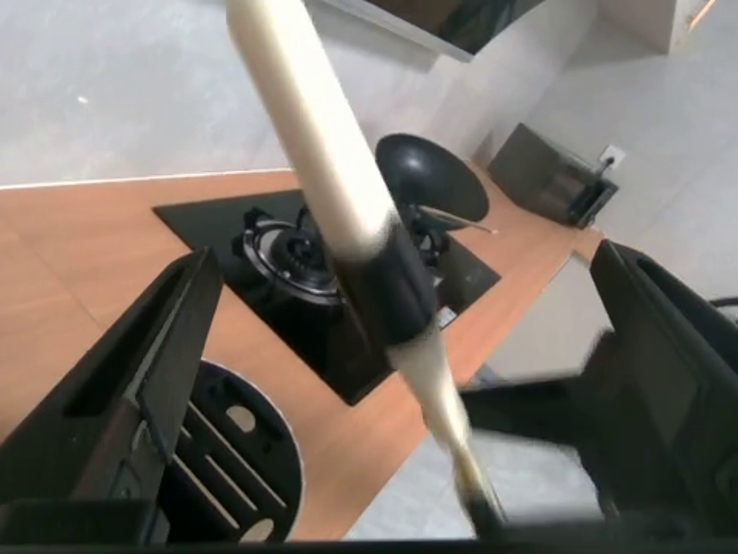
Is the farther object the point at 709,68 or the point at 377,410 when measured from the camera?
the point at 709,68

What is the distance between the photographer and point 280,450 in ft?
1.01

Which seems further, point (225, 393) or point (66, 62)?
point (66, 62)

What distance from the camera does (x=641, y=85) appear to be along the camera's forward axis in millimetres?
1591

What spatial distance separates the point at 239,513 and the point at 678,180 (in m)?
1.76

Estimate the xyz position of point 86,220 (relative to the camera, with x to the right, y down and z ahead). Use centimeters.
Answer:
(-38.2, -7.6, 67.4)

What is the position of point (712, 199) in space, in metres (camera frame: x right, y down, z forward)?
(1.098, -0.248, 1.557)

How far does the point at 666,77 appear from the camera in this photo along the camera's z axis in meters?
1.55

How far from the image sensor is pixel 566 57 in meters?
1.69

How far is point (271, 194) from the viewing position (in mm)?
921

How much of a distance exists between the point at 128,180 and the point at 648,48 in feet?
5.29

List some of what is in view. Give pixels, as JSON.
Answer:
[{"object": "black ladle", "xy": [429, 170]}]

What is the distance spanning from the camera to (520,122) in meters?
1.80

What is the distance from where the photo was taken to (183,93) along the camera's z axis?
29.07 inches

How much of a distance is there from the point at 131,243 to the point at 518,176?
129.4 centimetres

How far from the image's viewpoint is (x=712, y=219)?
156.8 cm

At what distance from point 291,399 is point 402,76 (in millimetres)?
764

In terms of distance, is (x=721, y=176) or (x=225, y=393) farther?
(x=721, y=176)
